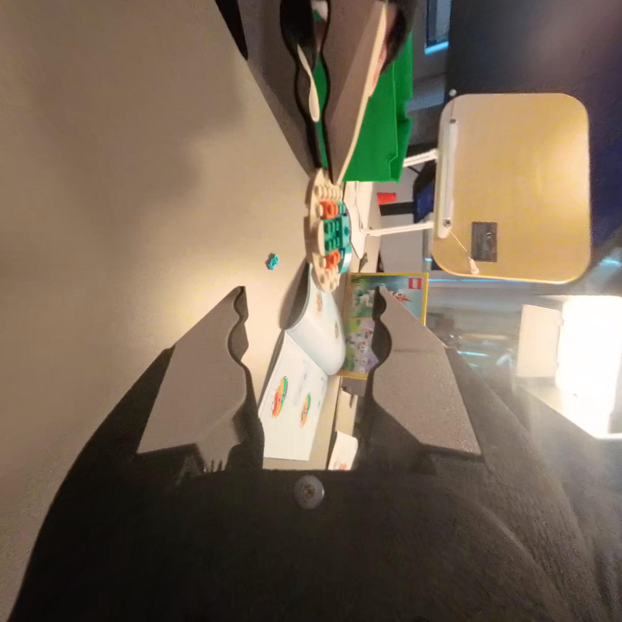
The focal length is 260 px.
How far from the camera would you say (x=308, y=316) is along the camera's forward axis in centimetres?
29.9

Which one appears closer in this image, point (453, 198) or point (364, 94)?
point (364, 94)

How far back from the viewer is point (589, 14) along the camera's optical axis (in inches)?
33.38

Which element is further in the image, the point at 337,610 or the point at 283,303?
the point at 283,303

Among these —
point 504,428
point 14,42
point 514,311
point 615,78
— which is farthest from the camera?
point 514,311

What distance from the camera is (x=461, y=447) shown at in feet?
0.20

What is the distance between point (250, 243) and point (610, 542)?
499.0 cm

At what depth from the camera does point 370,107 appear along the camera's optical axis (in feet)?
0.91

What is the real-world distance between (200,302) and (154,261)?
4.1 centimetres

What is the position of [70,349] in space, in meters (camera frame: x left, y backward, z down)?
(0.108, -0.118, 0.017)

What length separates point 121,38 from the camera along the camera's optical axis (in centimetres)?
13.0

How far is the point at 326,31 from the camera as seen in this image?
108 millimetres

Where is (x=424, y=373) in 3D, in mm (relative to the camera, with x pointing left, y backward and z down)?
(-35, -81, 19)

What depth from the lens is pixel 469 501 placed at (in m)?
0.05

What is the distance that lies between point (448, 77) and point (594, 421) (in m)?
1.32

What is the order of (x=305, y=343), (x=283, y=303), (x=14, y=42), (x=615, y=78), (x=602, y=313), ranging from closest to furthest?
(x=14, y=42) < (x=283, y=303) < (x=305, y=343) < (x=602, y=313) < (x=615, y=78)

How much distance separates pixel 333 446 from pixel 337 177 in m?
0.47

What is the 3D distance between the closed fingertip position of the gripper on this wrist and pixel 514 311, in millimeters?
5831

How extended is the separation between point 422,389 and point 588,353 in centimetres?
61.5

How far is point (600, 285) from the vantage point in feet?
10.03

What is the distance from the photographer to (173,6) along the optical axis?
0.15 m

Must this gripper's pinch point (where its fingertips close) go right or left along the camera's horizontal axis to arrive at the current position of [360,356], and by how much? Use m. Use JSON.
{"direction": "right", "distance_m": 0.086}

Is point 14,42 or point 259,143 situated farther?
point 259,143

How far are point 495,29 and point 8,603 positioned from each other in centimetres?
158.6

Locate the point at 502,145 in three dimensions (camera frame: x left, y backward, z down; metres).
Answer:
(-0.334, -0.455, -0.288)

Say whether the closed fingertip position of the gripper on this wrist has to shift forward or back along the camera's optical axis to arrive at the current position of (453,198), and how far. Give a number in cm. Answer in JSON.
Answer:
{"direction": "forward", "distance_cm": 28.0}

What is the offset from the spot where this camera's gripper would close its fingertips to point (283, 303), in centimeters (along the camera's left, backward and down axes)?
(3.0, -13.6, 0.5)
